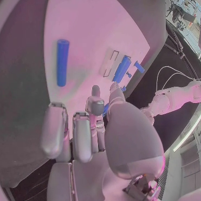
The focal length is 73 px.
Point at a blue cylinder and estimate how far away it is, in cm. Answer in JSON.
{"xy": [63, 61], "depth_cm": 6.9}
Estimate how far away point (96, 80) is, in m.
0.171
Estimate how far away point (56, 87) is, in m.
0.098
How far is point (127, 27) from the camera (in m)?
0.118
